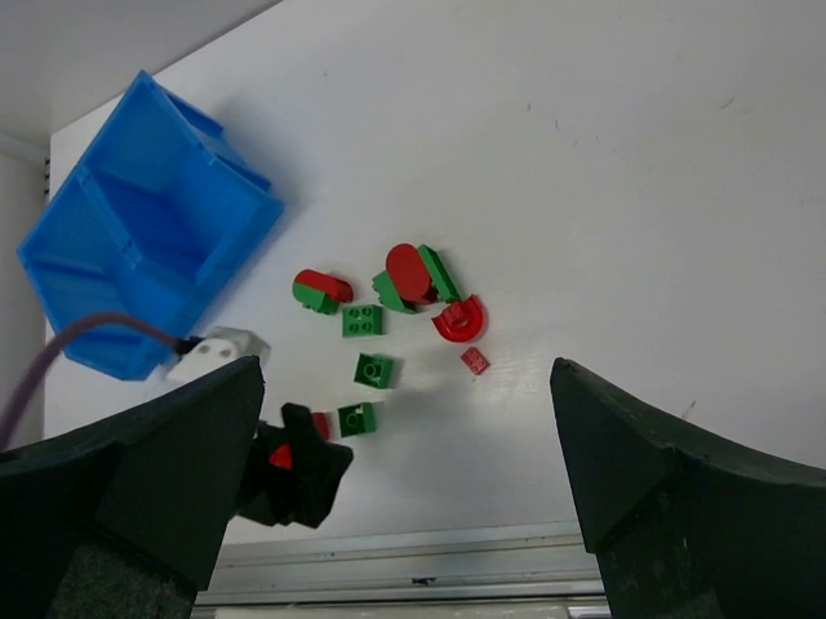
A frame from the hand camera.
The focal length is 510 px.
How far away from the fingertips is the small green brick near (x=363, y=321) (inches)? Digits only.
15.6
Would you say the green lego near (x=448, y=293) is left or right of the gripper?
right
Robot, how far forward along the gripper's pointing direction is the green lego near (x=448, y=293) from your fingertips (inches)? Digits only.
9.7
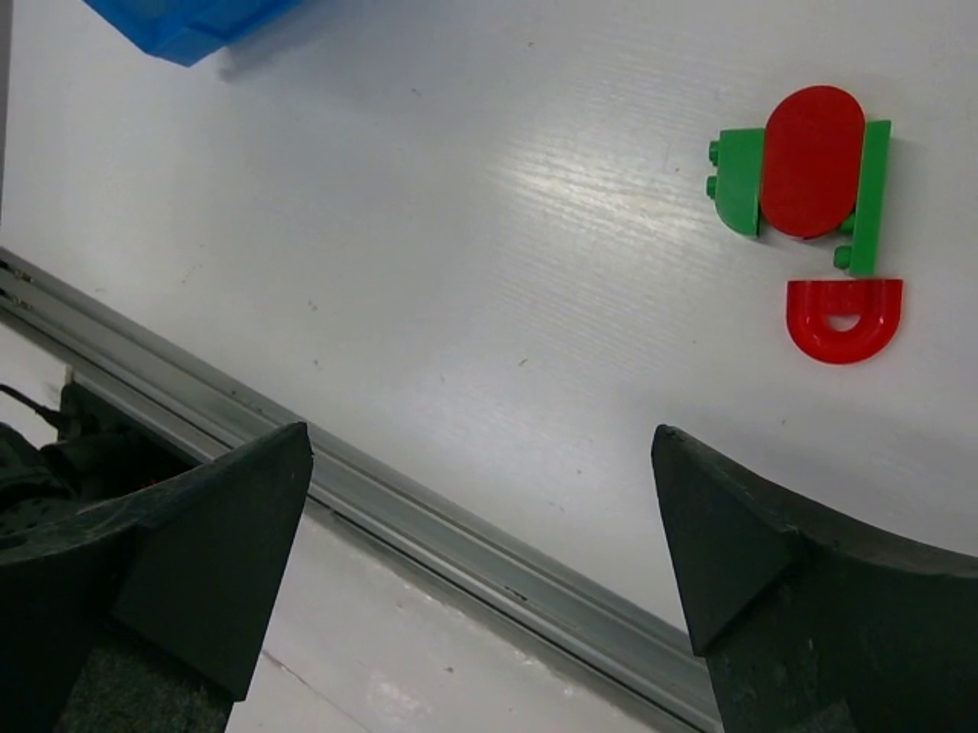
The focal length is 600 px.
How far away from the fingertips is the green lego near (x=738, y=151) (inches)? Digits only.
7.8
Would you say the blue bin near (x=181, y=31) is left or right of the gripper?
left
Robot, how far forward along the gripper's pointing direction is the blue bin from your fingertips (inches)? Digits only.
12.4
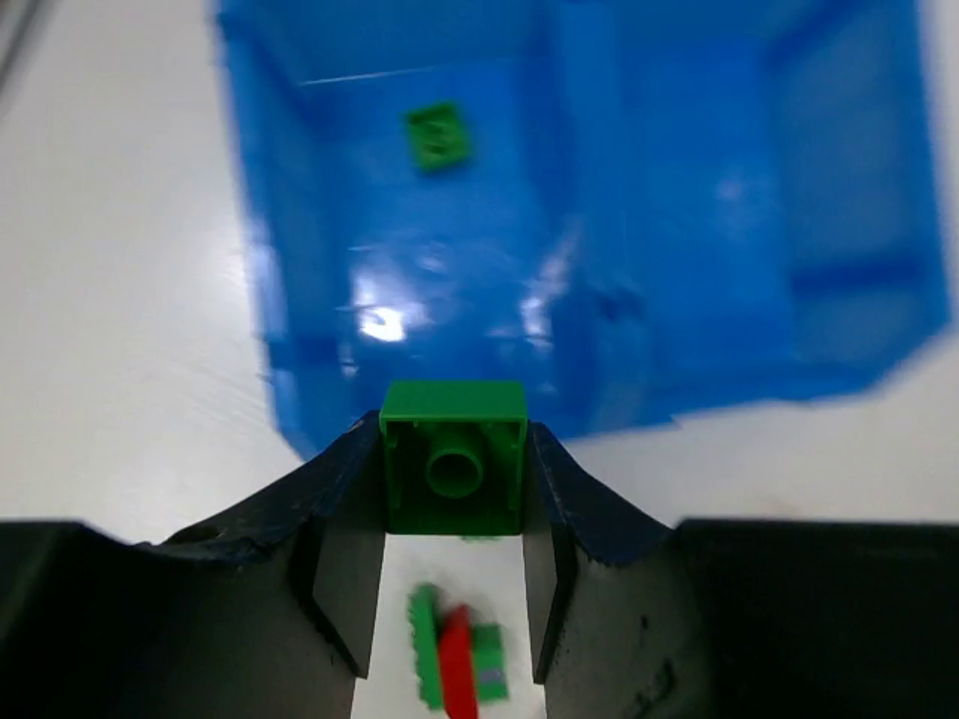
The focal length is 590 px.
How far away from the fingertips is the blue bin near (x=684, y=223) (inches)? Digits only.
10.6
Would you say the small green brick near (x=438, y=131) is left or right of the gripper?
left
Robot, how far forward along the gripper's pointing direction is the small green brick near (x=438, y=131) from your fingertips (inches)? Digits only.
9.4
